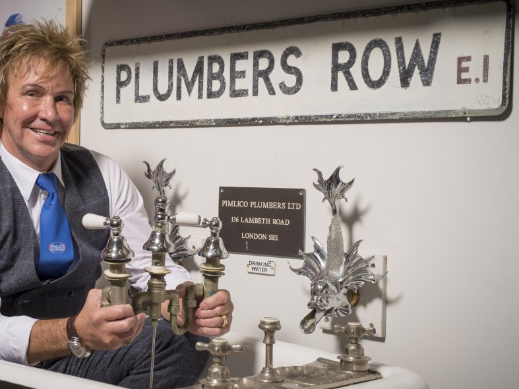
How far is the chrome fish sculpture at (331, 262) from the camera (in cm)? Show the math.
Opposite edges: (317, 169), (344, 316)
Physical size ≈ 30.9 cm
Apparent size = √((344 − 317)² + (316 − 169)²) = 149 px
Focal length ≈ 690 px
Distance = focal length × physical size / apparent size = 690 × 30.9 / 149 = 143.1 cm
